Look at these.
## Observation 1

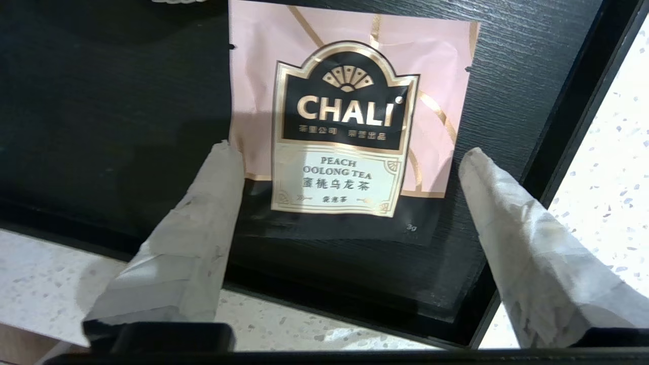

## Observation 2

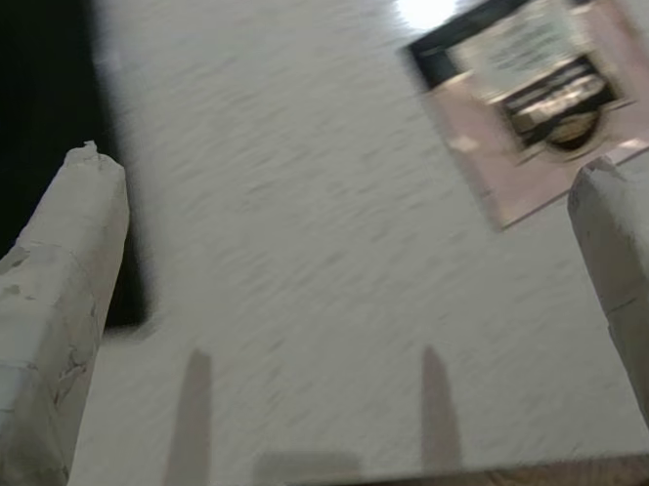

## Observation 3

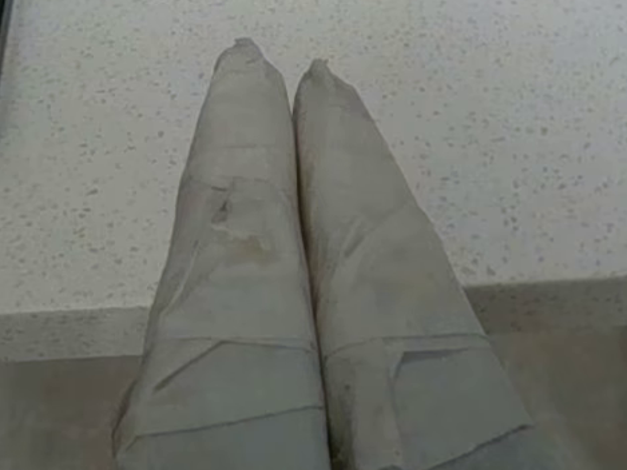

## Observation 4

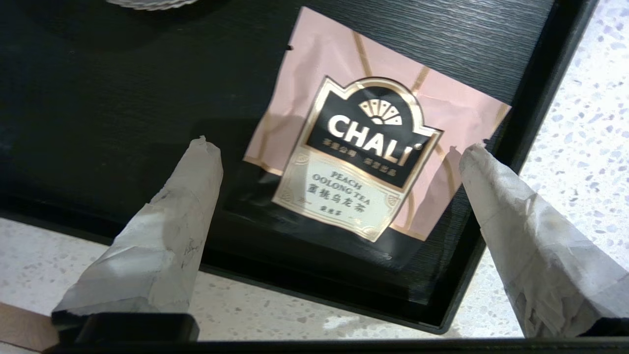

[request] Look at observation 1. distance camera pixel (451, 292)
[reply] Roughly 14.8cm.
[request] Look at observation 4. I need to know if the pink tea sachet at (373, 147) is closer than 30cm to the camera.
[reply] yes
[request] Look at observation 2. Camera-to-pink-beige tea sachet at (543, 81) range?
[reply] The camera is 27.2cm from the pink-beige tea sachet at (543, 81).
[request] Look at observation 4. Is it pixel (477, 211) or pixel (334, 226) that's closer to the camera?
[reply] I'd say pixel (477, 211).
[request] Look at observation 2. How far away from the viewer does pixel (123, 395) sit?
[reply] Roughly 28.8cm from the viewpoint.
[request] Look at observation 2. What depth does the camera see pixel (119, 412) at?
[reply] 28.9cm or so.
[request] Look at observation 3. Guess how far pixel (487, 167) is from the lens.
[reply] The camera is 41.4cm from pixel (487, 167).
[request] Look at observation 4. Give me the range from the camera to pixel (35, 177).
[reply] Pixel (35, 177) sits about 15.4cm away.
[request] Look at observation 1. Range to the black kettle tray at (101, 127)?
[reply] I'd estimate 13.5cm.
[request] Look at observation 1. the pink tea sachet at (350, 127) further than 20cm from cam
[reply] no
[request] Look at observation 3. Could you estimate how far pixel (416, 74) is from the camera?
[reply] Maybe 45.6cm.
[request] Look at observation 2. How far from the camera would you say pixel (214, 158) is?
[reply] Maybe 28.3cm.
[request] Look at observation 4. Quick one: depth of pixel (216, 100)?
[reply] 13.6cm, roughly.
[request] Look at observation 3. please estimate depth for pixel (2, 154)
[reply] The camera is 41.2cm from pixel (2, 154).
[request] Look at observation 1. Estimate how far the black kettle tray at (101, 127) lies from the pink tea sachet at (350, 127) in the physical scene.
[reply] Looks like 10.4cm.
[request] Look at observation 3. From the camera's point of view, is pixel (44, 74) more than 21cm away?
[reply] yes
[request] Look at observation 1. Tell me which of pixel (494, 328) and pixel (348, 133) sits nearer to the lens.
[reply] The closer one is pixel (348, 133).
